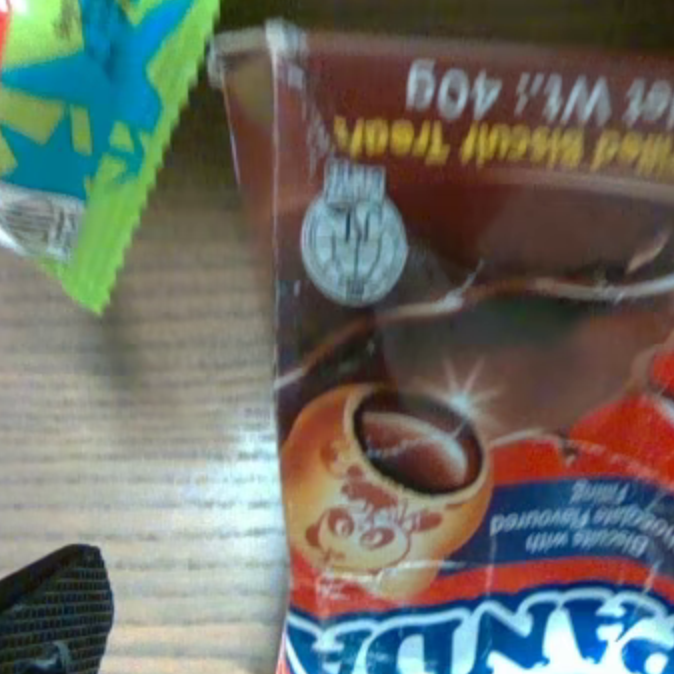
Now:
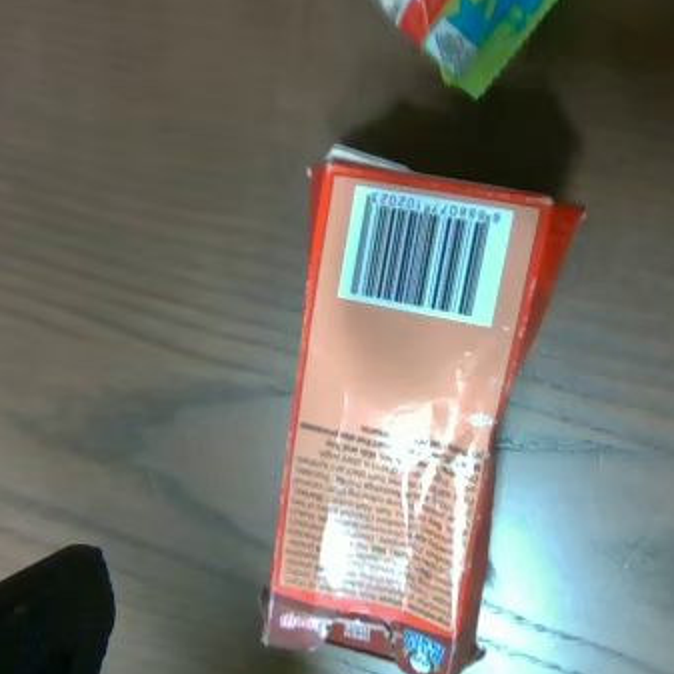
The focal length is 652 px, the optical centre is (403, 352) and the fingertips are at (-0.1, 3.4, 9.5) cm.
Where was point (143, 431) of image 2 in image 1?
out of view
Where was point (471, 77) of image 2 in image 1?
[84, 263]
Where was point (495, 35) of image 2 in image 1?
[99, 179]
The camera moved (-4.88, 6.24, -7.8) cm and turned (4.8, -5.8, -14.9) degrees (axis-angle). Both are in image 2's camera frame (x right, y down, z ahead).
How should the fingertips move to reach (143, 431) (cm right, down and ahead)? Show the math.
Match in image 1: out of view, so can't triangulate
Depth by eye ~ 23.6 cm
Right of the camera = (x - centre x) * depth / focal length = (143 - 403) * 23.6 / 652 = -9.4 cm
Down from the camera = (y - centre y) * depth / focal length = (431 - 352) * 23.6 / 652 = 2.9 cm
From the fingertips = (right, down, depth) - fingertips = (-9.4, 2.9, 23.6) - (-0.1, 3.4, 9.5) = (-9.3, -0.5, 14.1) cm
Between the fingers? no
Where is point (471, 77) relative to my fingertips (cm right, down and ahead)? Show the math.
Match in image 1: (84, 263)
Lens distortion: small
Corrected for the turn = (84, 263) rotated by (-4.8, 5.8, 14.9) degrees = (189, 254)
Disparity in x = 189 - 471 = -282 px
Pixels from centre = 189 - 403 = -214 px
Depth = (focal length * move right - pixels from centre * move ahead) / disparity = (652 * (-4.88) - (-214) * (-7.8)) / (-282) = (-3181.76 - 1669.2) / (-282) = -4850.96 / (-282) = 17.2 cm
Right of the camera = (x - centre x) * depth / focal length = (471 - 403) * 17.2 / 652 = 1.8 cm
Down from the camera = (y - centre y) * depth / focal length = (77 - 352) * 17.2 / 652 = -7.3 cm
From the fingertips = (right, down, depth) - fingertips = (1.8, -7.3, 17.2) - (-0.1, 3.4, 9.5) = (1.9, -10.7, 7.7) cm
Between the fingers? no
